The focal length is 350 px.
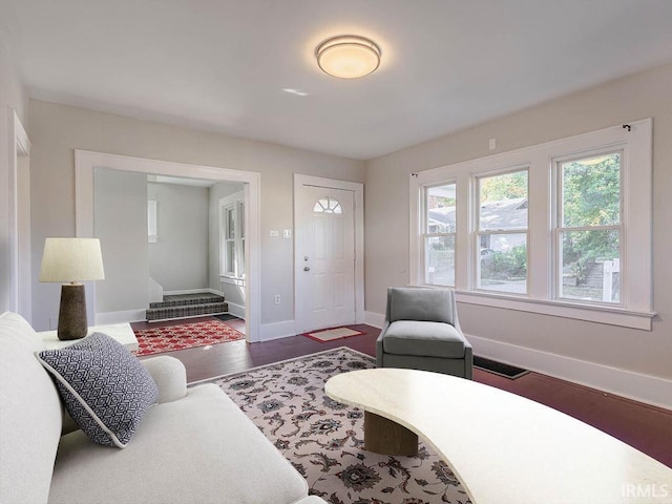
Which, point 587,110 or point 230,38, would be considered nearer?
point 230,38

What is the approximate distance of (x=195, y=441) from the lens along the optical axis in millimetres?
1257

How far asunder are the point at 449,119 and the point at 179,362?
332 cm

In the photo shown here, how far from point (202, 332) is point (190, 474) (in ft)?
13.7

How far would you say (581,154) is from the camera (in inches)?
121

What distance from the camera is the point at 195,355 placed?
3.85 metres

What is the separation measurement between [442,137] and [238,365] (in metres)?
3.45

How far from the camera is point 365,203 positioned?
5.34 m

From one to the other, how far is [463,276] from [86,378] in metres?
3.63

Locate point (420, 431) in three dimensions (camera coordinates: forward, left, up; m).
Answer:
(1.38, -0.34, -0.71)

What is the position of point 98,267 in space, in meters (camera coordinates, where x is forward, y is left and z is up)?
(2.16, 1.48, -0.09)

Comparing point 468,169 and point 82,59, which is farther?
point 468,169

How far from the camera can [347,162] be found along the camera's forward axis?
5168 millimetres

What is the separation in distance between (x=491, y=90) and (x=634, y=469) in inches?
110

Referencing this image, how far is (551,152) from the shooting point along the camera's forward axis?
10.5ft

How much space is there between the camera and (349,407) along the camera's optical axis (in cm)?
254

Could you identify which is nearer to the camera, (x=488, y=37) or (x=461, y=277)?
(x=488, y=37)

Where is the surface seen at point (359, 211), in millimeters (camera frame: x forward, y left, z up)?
(5312, -361, 618)

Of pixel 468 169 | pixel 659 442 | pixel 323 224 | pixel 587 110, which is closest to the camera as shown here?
pixel 659 442

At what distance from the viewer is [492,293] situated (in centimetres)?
372

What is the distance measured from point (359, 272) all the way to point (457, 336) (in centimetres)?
263

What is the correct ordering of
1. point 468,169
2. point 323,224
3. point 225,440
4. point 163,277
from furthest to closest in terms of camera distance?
point 163,277
point 323,224
point 468,169
point 225,440

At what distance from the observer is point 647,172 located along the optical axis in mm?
2650
